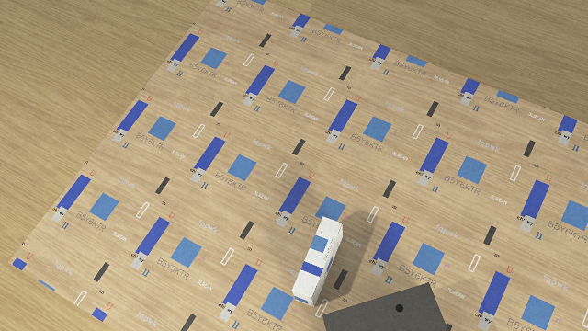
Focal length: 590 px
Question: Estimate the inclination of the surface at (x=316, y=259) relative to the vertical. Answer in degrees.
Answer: 90

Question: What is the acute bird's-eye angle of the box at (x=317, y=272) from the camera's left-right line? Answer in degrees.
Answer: 67

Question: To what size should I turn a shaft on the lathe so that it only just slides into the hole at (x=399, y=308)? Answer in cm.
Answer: 1.2

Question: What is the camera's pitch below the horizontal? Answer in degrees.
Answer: 63

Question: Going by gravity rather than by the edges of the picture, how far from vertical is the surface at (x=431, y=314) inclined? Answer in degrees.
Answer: 90

